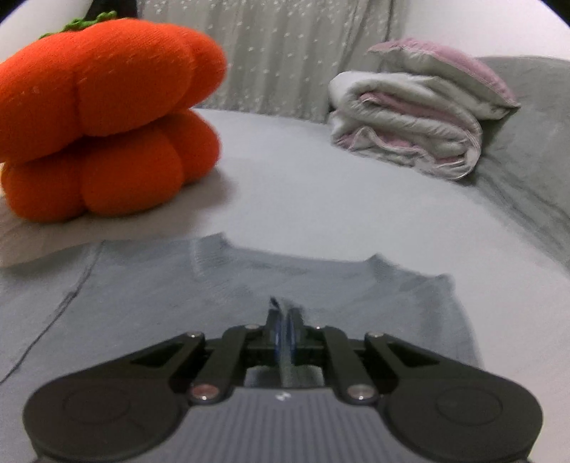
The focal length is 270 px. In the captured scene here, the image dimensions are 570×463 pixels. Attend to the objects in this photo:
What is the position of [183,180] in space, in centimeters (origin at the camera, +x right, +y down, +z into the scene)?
(-12.3, -8.6, 30.8)

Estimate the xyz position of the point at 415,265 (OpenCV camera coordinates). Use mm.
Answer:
(154, 19, 280)

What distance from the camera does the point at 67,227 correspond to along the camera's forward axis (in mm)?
228

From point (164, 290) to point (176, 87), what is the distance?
18.3 centimetres

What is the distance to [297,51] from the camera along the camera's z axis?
63.50 inches

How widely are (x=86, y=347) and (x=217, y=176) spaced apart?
32.2 centimetres

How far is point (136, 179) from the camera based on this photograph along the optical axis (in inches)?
9.70

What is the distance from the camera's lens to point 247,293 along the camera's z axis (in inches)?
8.04

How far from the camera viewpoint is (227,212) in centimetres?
30.9

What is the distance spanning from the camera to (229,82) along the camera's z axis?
168.9cm

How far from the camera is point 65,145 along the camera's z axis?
176mm

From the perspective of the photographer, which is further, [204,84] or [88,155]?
[204,84]

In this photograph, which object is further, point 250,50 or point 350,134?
point 250,50

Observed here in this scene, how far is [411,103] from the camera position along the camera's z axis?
63.4 cm

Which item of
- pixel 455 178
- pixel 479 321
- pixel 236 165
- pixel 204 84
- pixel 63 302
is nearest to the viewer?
pixel 63 302

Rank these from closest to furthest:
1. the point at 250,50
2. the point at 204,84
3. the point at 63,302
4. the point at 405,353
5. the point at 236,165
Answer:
the point at 405,353, the point at 63,302, the point at 204,84, the point at 236,165, the point at 250,50

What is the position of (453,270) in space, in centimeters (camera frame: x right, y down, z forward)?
(21.6, 2.6, 28.6)

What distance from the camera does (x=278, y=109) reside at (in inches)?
74.65

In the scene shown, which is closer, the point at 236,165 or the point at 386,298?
the point at 386,298

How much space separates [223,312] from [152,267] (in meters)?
0.076

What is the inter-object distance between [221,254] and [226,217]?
7.9 cm

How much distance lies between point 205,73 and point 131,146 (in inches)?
4.46

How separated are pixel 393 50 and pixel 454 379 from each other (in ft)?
3.851
